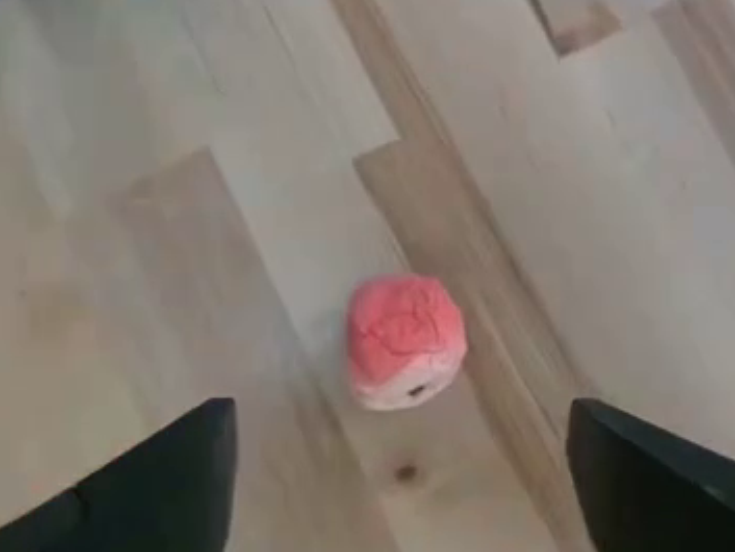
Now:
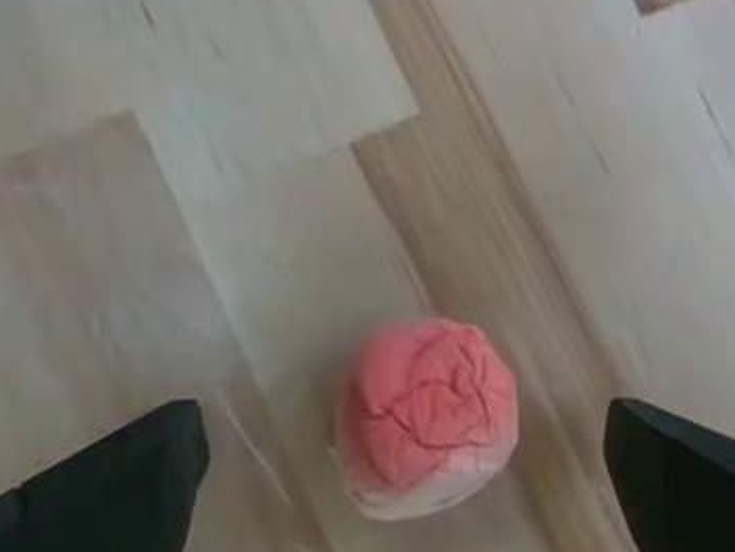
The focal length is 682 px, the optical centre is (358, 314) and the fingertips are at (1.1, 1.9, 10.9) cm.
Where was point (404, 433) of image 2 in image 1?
[381, 346]
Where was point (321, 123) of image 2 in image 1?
[331, 148]
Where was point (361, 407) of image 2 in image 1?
[354, 331]
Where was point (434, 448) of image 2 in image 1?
[401, 354]
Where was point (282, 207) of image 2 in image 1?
[307, 206]
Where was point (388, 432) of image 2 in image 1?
[371, 345]
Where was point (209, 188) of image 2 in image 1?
[259, 196]
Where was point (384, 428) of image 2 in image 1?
[368, 342]
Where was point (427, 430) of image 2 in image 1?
[397, 343]
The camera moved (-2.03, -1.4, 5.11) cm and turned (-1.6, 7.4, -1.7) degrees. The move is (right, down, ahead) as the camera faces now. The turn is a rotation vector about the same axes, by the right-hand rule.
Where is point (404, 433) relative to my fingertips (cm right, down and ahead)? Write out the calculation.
Match in image 1: (381, 346)
Lens distortion: small
Corrected for the turn = (381, 346) rotated by (1.6, -7.4, 1.7) degrees = (292, 326)
Parallax in x = 292 - 404 = -112 px
Pixels from centre = 292 - 358 = -66 px
Depth = (focal length * move right - pixels from centre * move ahead) / parallax = (682 * (-2.03) - (-66) * 5.11) / (-112) = (-1384.46 - (-337.26)) / (-112) = -1047.2 / (-112) = 9.3 cm
Right of the camera = (x - centre x) * depth / focal length = (404 - 358) * 9.3 / 682 = 0.6 cm
Down from the camera = (y - centre y) * depth / focal length = (433 - 314) * 9.3 / 682 = 1.6 cm
From the fingertips = (right, down, depth) - fingertips = (0.6, 1.6, 9.3) - (1.1, 1.9, 10.9) = (-0.5, -0.3, -1.6) cm
Would closing now pinch that exact spot? yes
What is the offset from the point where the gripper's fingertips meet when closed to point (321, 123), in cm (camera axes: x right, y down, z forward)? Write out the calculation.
Match in image 1: (331, 148)
Lens distortion: small
Corrected for the turn = (331, 148) rotated by (1.6, -7.4, 1.7) degrees = (247, 123)
Parallax in x = 247 - 321 = -74 px
Pixels from centre = 247 - 358 = -111 px
Depth = (focal length * move right - pixels from centre * move ahead) / parallax = (682 * (-2.03) - (-111) * 5.11) / (-74) = (-1384.46 - (-567.21)) / (-74) = -817.25 / (-74) = 11.0 cm
Right of the camera = (x - centre x) * depth / focal length = (321 - 358) * 11.0 / 682 = -0.6 cm
Down from the camera = (y - centre y) * depth / focal length = (123 - 314) * 11.0 / 682 = -3.1 cm
From the fingertips = (right, down, depth) - fingertips = (-0.6, -3.1, 11.0) - (1.1, 1.9, 10.9) = (-1.7, -5.0, 0.1) cm
Would closing now pinch that exact spot? no
